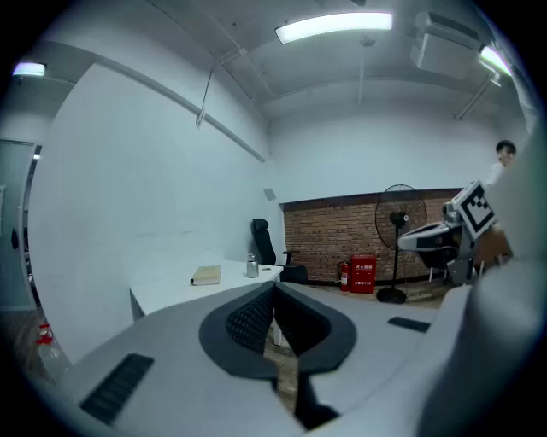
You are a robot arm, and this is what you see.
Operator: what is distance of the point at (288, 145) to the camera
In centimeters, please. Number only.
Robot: 214.2
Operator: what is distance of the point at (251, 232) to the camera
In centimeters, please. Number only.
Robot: 169.5
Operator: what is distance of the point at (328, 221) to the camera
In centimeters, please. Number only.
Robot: 203.2
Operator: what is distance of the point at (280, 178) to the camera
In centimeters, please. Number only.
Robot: 219.1
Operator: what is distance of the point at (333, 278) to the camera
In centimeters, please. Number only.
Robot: 195.5
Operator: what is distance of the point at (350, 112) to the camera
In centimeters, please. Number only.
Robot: 167.9
